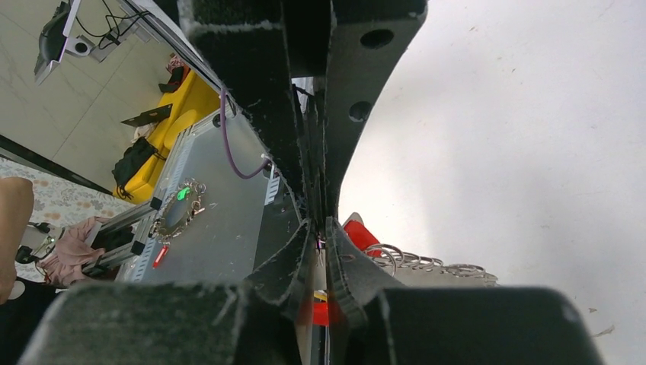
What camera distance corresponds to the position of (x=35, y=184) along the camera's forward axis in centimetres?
206.6

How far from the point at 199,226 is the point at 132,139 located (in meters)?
2.516

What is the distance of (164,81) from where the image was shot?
3.178 m

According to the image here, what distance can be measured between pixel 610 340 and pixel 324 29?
30.8 centimetres

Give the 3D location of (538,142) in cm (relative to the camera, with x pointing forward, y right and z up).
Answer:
(35.6, 23.5, 4.7)

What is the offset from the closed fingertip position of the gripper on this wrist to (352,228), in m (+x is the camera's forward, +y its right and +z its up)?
(0.037, 0.018, -0.007)

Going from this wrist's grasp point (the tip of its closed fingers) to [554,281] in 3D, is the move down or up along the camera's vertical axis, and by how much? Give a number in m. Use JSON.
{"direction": "down", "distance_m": 0.065}

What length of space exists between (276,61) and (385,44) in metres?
0.027

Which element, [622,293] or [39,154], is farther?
[39,154]

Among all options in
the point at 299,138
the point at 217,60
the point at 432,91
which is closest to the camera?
the point at 217,60

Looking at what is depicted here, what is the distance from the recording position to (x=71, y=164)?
233.0 centimetres

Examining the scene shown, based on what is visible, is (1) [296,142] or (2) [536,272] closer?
(1) [296,142]

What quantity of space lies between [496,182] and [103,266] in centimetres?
88.8

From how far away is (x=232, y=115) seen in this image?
87.9 cm

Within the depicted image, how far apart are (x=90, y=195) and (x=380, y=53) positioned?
2.776 m

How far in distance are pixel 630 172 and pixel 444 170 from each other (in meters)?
0.170

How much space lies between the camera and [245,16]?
0.216ft

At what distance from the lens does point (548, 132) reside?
35.5 cm

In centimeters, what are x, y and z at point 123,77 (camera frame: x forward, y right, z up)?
(282.4, -173.0, 93.2)

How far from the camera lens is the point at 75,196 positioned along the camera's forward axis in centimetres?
222.8

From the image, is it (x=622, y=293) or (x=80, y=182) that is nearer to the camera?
(x=622, y=293)

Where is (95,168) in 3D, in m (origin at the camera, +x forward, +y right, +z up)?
(2.454, -1.715, 0.127)

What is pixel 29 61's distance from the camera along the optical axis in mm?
2220

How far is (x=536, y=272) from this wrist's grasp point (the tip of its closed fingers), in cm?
24.6

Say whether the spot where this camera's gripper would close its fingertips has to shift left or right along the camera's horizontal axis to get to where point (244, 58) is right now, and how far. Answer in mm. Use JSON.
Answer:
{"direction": "left", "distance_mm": 17}

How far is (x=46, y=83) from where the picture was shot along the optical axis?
228.9cm

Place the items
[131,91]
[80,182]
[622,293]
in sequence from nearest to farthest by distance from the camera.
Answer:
1. [622,293]
2. [80,182]
3. [131,91]
